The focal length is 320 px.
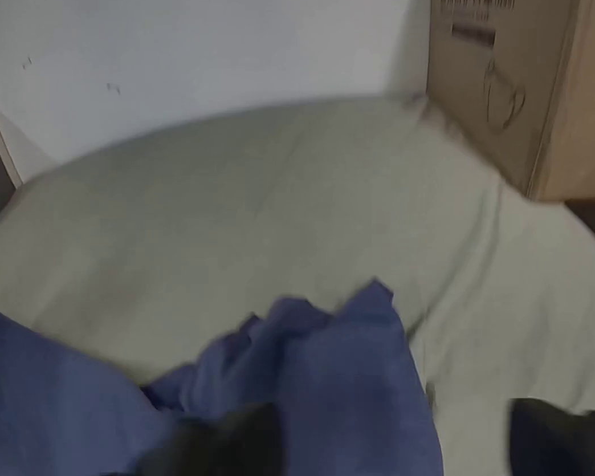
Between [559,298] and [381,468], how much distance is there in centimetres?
24.3

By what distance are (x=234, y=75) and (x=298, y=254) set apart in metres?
0.713

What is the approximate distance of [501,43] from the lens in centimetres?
39.2

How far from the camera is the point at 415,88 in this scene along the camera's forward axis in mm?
857

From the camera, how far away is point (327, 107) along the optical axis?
2.593 ft

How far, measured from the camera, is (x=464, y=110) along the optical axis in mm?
590

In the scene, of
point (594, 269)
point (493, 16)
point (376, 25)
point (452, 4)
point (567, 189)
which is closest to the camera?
point (594, 269)

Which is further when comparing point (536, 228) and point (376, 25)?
point (376, 25)

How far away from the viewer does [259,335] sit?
0.825ft

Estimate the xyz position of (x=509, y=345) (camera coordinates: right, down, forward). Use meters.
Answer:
(0.177, 0.092, 0.223)

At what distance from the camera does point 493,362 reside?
216mm

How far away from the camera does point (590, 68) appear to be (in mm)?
242

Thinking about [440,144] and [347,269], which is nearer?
[347,269]

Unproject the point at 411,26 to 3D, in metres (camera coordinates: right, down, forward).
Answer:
(0.272, -0.597, 0.746)

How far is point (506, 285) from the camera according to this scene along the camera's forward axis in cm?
27.3

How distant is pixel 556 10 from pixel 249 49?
2.478 feet

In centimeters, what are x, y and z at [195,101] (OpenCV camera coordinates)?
(-32.1, -39.8, 90.6)

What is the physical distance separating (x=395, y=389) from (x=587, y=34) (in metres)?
0.433

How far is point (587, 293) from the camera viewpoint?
0.238 metres

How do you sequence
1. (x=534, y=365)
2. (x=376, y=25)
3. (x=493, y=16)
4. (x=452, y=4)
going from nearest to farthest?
(x=534, y=365) < (x=493, y=16) < (x=452, y=4) < (x=376, y=25)

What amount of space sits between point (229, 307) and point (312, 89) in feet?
2.460

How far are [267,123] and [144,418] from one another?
66.3cm

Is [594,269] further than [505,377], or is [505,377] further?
[594,269]
